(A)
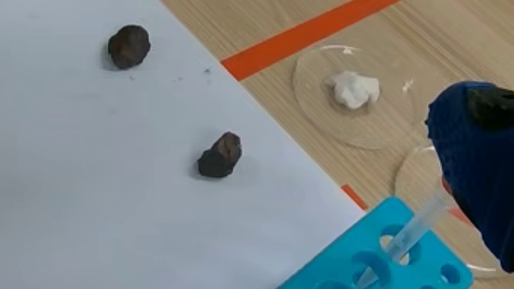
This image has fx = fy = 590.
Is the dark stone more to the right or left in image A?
Left
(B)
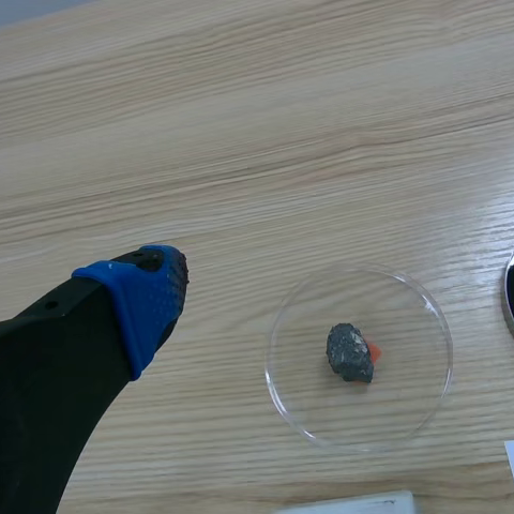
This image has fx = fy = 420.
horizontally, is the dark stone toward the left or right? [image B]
Right
